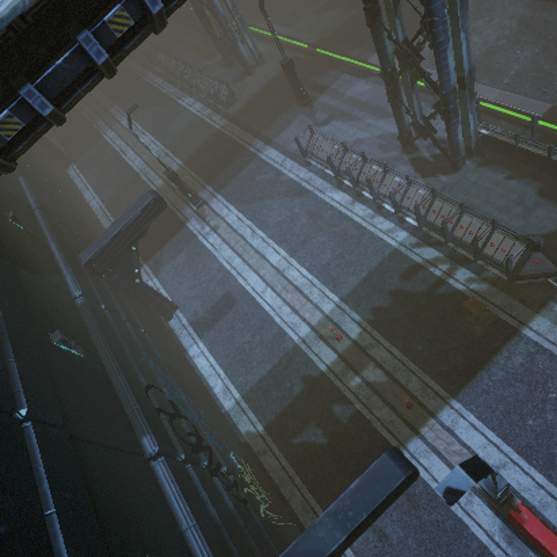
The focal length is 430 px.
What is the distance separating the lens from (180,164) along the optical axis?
24699 millimetres

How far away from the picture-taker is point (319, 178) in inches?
765

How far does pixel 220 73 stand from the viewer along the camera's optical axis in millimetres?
27840

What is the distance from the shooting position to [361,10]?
26513 mm

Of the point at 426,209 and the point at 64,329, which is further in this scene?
the point at 426,209

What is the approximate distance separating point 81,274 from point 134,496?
883 cm

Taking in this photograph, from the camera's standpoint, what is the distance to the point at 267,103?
23974mm

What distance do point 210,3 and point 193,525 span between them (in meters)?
23.9

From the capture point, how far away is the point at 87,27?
7.68m

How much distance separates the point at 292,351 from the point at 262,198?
804cm

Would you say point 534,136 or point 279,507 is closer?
point 279,507

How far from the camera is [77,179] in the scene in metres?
29.1

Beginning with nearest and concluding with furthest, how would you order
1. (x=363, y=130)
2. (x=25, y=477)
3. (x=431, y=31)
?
(x=25, y=477) < (x=431, y=31) < (x=363, y=130)

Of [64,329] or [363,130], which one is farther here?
[363,130]

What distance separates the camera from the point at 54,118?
8079 millimetres

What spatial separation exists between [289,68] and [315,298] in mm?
11547

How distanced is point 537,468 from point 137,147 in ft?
86.7

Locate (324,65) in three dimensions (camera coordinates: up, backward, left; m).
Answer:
(11.96, -24.82, -2.59)

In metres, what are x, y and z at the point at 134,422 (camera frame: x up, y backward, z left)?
(-3.21, -9.56, 3.20)

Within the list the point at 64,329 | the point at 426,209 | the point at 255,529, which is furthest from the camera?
the point at 426,209

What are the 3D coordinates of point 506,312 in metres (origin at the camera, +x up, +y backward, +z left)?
(-1.04, -13.14, -6.91)

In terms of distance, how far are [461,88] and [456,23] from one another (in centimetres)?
223

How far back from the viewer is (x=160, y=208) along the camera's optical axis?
15.8 meters
